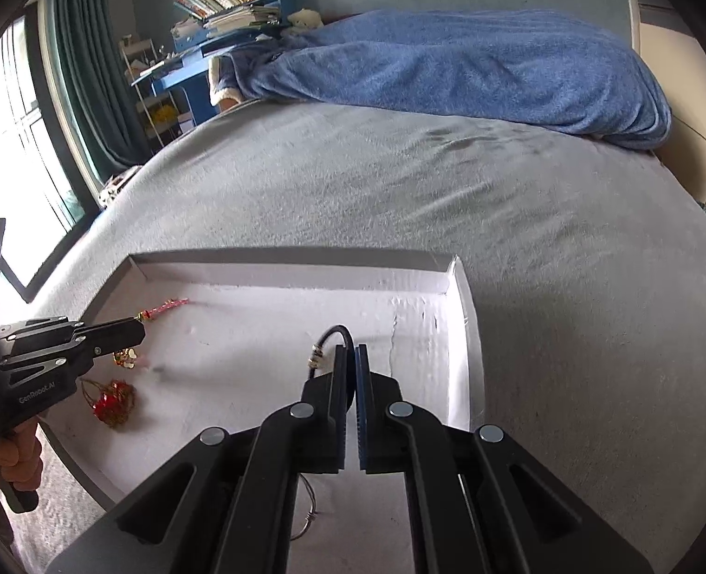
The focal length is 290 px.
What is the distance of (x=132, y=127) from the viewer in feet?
4.09

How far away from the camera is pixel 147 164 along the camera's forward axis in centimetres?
45.9

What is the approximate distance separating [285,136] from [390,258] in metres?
0.43

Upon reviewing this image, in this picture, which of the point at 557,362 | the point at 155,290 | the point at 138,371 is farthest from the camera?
the point at 155,290

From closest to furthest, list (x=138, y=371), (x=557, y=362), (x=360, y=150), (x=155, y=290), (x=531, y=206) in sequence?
(x=557, y=362), (x=138, y=371), (x=155, y=290), (x=531, y=206), (x=360, y=150)

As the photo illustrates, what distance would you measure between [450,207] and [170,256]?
10.35 inches

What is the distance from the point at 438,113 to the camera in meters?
0.58

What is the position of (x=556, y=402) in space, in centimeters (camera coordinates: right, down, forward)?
(11.8, 6.7, 12.4)

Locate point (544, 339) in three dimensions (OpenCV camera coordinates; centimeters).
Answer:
(12.5, 3.4, 15.4)

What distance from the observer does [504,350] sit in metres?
0.15

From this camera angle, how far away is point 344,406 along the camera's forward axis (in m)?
0.09

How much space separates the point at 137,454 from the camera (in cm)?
12.2

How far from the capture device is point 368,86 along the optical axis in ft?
1.98

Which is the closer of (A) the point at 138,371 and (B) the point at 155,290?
(A) the point at 138,371

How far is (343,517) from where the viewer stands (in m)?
0.10

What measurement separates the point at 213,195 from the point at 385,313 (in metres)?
0.30

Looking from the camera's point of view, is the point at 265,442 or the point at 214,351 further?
the point at 214,351

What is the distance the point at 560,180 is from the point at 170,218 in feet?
1.76

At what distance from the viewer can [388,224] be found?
254mm

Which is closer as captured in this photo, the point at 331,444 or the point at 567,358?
the point at 331,444

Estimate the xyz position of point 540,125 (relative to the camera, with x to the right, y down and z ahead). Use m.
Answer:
(0.440, -0.377, 0.482)

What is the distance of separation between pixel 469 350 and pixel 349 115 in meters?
0.59

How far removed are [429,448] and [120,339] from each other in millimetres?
186
